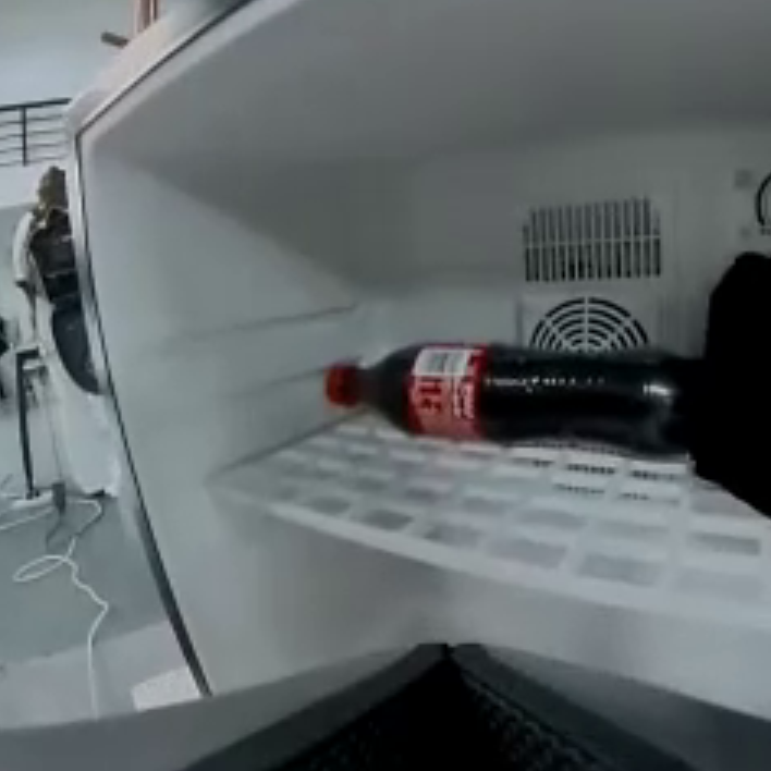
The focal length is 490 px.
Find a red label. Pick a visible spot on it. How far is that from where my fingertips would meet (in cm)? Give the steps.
Where the fingertips would meet: at (425, 635), depth ~ 10.7 cm
Red label: at (449, 370), depth ~ 28.1 cm
Ahead = object depth - fingertip depth = 28.1 - 10.7 = 17.4 cm
Right of the fingertips ~ 0.3 cm
Down from the fingertips ~ -7.2 cm
Straight-line distance = sqrt(ahead**2 + right**2 + down**2) = sqrt(17.4**2 + 0.3**2 + (-7.2)**2) = 18.8 cm
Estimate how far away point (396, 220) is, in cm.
34.8
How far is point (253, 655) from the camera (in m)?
0.302
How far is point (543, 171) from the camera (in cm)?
29.4
